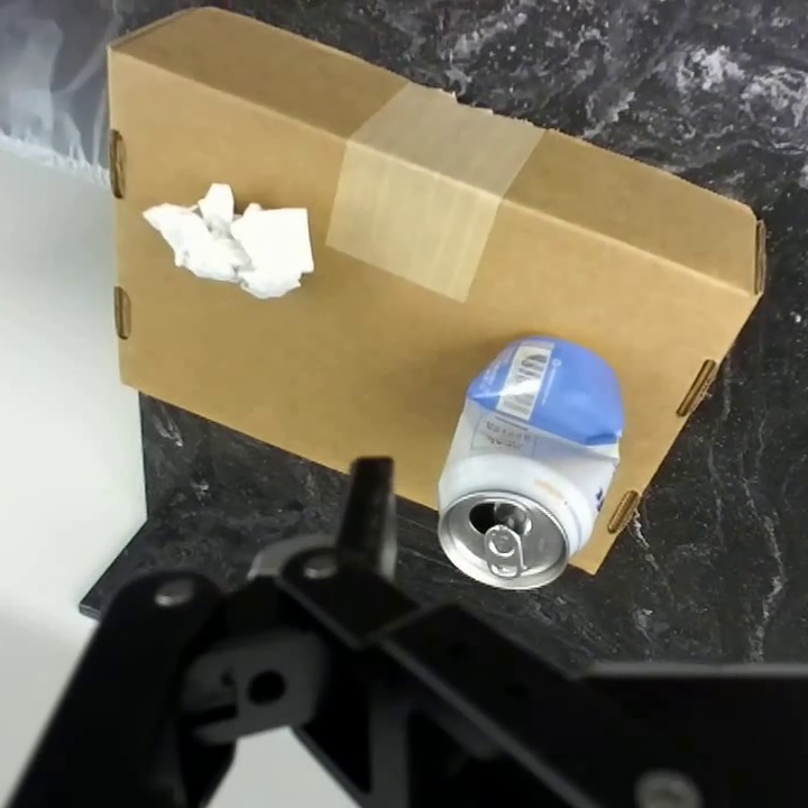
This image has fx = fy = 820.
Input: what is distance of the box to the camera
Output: 14.9in.
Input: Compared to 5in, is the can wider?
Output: No.
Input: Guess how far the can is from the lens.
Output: 12.8in.
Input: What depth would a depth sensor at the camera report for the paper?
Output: 15.2in.
